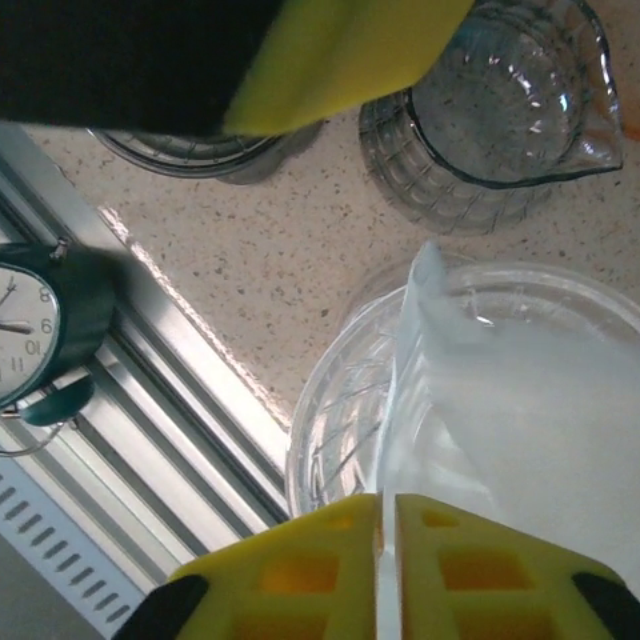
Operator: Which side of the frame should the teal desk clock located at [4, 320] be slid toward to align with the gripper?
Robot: right
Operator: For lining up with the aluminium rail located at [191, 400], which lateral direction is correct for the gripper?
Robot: left
